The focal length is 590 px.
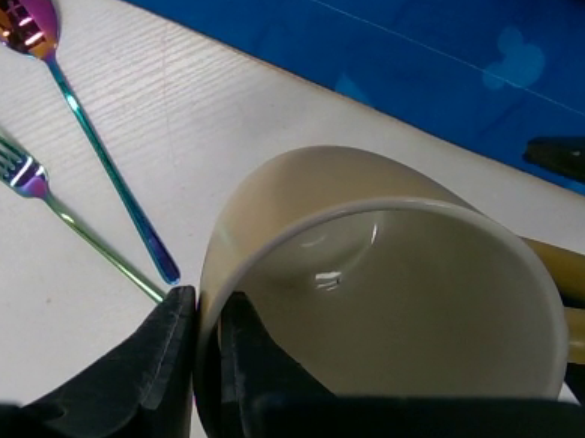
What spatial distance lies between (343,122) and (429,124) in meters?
0.049

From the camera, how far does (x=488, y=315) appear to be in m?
0.157

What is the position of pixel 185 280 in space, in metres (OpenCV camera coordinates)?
(-0.068, 0.039, 0.369)

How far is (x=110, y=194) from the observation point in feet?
1.153

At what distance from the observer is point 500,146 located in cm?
36.1

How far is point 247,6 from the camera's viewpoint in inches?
12.98

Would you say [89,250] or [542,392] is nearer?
[542,392]

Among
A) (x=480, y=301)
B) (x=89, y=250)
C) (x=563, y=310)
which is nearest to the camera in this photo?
(x=563, y=310)

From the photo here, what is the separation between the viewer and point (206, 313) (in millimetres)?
123

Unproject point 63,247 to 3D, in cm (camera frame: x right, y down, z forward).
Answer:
(-14.4, 1.8, 35.6)

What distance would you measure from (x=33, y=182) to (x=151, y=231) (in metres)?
0.076

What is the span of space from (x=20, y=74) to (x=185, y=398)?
0.924 feet

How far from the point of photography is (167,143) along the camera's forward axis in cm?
34.8

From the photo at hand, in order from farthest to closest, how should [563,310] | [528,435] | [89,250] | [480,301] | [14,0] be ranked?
1. [89,250]
2. [14,0]
3. [480,301]
4. [563,310]
5. [528,435]

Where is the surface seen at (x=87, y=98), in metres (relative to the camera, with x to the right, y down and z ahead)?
(-0.121, -0.071, 0.337)

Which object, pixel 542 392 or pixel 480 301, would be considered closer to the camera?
pixel 542 392

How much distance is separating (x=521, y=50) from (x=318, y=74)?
4.55 inches

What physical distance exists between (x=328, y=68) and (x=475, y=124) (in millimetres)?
92

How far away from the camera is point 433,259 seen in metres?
0.184

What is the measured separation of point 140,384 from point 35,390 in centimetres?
34.3

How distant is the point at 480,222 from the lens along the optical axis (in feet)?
0.390

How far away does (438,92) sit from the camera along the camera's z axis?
1.147ft
